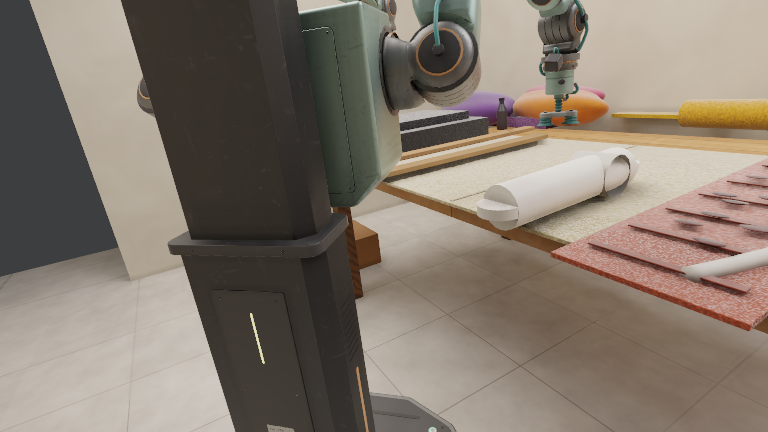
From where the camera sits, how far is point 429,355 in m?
1.63

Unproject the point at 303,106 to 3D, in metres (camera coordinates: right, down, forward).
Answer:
(-0.097, -0.131, 0.471)

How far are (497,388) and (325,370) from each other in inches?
43.02

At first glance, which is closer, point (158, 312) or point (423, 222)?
point (158, 312)

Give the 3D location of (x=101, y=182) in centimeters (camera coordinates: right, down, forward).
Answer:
(-176.6, -20.9, 245.4)

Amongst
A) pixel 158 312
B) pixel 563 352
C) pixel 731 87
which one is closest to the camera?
pixel 563 352

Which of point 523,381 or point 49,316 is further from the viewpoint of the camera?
point 49,316

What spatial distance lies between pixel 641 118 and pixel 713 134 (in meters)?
0.34

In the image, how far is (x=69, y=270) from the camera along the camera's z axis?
2982 millimetres

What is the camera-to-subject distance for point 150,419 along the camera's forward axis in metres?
1.47

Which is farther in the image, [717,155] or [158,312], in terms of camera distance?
[158,312]

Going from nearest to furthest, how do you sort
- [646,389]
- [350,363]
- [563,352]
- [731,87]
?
[350,363] < [646,389] < [563,352] < [731,87]

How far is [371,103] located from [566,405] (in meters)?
1.28

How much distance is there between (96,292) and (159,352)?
3.557 feet

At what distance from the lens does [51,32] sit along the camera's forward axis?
85.89 inches

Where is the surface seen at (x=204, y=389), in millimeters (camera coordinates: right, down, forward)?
(-725, 701, 1586)

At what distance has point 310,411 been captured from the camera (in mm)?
567

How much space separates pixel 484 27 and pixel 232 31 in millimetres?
2886

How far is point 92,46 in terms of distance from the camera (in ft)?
7.49

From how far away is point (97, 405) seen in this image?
61.73 inches

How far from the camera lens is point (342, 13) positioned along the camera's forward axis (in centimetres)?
49.2

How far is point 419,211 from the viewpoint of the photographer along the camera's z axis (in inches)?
132.57

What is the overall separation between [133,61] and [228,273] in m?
2.51
